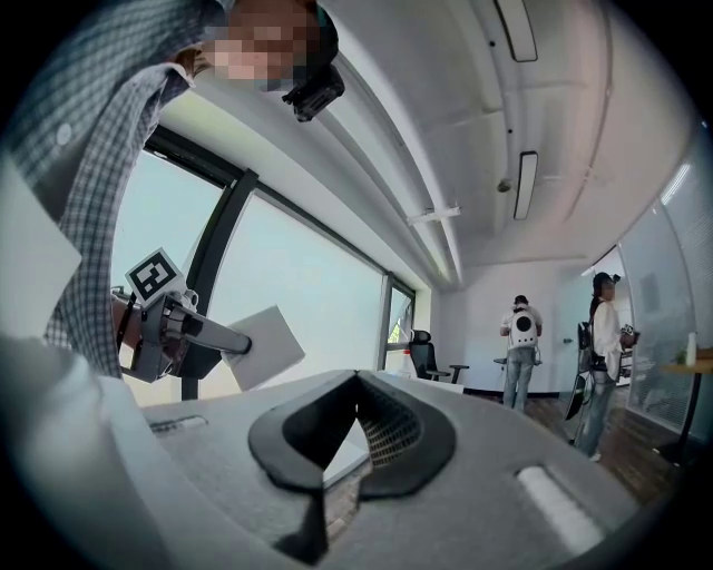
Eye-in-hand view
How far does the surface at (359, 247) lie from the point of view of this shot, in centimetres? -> I'd say 150.8 centimetres.
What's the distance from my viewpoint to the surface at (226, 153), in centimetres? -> About 59.3 centimetres from the camera.
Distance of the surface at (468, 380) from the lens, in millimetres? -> Close to 2590 millimetres.
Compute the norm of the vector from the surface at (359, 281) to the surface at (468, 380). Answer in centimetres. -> Close to 290.1 centimetres.
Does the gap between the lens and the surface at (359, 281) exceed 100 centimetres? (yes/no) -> yes
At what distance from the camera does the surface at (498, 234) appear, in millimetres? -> I'd estimate 2952 millimetres.
